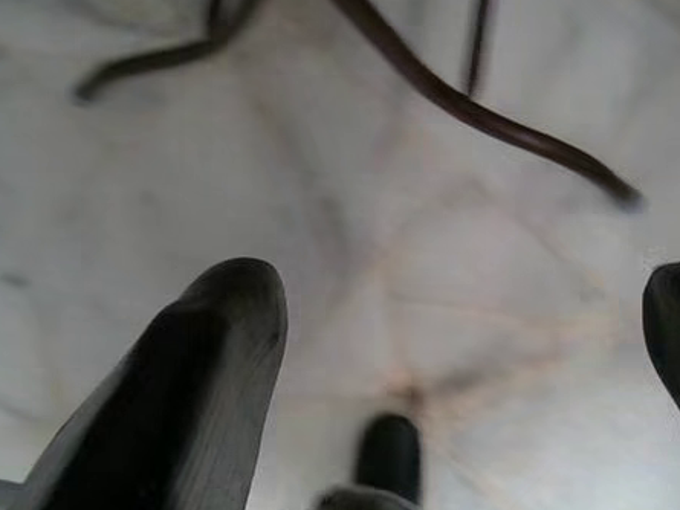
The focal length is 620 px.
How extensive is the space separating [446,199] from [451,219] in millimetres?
23

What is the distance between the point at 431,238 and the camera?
666 millimetres

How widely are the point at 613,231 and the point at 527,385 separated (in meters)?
0.191

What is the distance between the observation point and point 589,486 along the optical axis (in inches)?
24.01

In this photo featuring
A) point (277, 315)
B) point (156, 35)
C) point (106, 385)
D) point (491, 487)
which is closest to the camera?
point (106, 385)

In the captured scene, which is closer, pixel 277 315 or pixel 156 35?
pixel 277 315

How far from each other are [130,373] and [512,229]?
62.9 centimetres

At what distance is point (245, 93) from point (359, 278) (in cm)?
30.1

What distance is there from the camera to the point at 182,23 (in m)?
0.833

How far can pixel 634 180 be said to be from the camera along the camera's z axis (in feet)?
2.186

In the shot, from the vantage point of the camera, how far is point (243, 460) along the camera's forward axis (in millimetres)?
82

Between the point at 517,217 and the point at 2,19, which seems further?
the point at 2,19

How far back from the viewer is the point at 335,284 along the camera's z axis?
67.4cm

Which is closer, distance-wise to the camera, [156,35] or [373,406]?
[373,406]

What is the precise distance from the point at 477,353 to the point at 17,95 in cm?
69.9

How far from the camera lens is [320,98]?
0.747m

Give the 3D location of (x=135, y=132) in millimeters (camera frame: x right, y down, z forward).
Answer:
(-272, -164, 828)

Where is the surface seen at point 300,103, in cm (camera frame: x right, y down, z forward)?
(-4.9, -18.7, 75.6)

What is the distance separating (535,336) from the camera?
63.8cm

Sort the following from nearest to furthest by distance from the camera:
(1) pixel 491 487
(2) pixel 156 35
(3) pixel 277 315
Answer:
(3) pixel 277 315
(1) pixel 491 487
(2) pixel 156 35

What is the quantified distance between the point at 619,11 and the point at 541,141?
0.267 metres

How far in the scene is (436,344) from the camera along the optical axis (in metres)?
0.649

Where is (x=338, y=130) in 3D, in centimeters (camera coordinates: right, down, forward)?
(-0.2, -14.7, 72.2)
